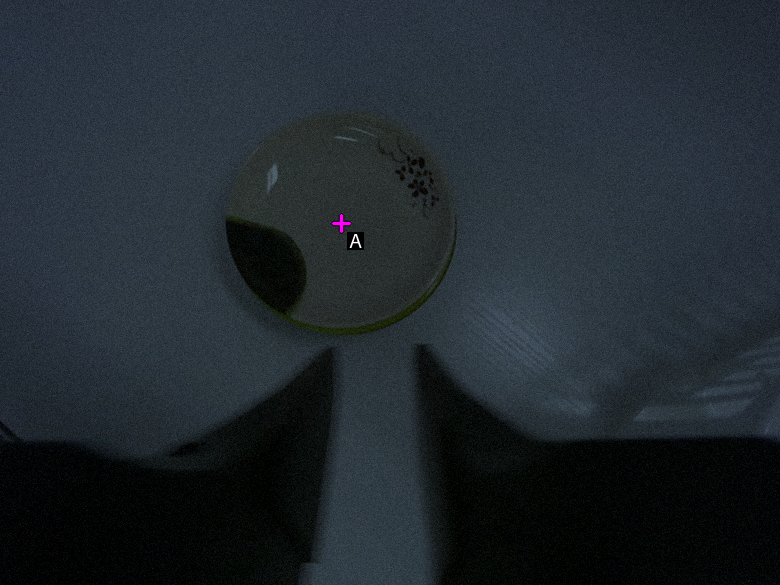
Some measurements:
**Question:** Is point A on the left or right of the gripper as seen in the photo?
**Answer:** left

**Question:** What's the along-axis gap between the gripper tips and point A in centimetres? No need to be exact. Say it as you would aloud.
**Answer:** eighteen centimetres

